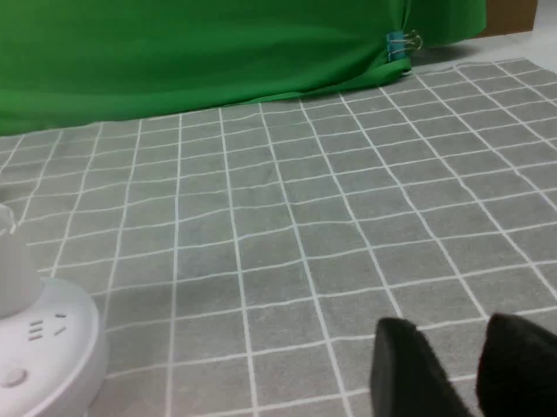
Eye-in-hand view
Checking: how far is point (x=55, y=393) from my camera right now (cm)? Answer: About 27.0 cm from the camera.
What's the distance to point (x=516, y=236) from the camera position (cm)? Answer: I'd say 37.7 cm.
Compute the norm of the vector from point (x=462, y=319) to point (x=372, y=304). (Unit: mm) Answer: They're about 53 mm apart.
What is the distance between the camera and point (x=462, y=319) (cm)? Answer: Approximately 31.9 cm.
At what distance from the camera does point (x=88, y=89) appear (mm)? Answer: Roughly 625 mm.
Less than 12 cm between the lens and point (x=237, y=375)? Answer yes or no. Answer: No
